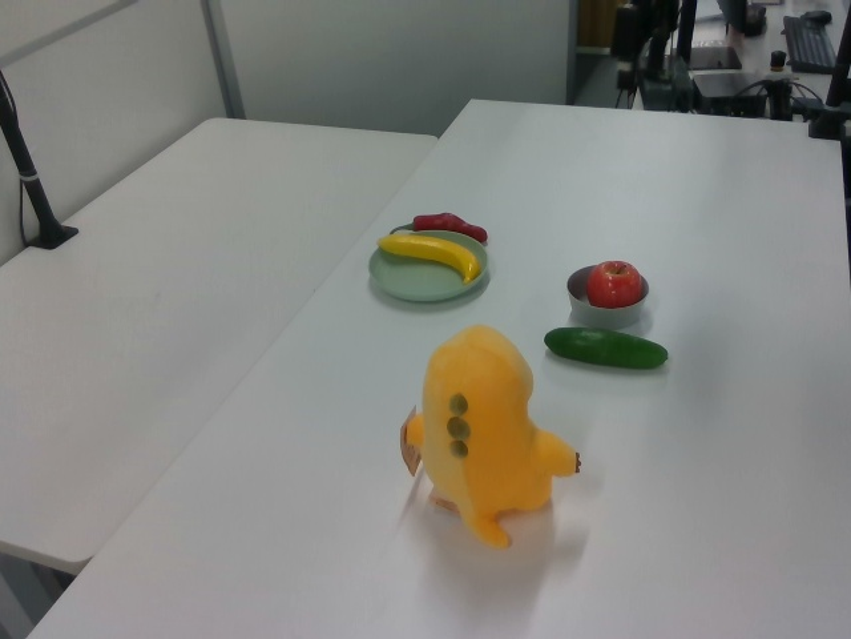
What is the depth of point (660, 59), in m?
1.068
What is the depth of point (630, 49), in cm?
96.6
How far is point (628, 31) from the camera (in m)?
0.958
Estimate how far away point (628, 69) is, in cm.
99.6
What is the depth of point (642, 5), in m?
0.965
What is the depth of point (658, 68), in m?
1.075
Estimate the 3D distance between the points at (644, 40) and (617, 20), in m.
0.046
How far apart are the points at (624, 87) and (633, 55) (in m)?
0.045
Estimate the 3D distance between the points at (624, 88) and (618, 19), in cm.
9.0
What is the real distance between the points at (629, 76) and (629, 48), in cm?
4.5
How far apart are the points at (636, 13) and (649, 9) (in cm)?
4.2
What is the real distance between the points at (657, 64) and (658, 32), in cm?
4.0
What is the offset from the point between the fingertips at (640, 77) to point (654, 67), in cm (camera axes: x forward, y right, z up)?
2.7, 2.6, 2.2
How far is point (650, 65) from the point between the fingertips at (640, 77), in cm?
4.4
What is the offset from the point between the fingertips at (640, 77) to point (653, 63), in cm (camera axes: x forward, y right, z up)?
2.5, 2.4, 2.7
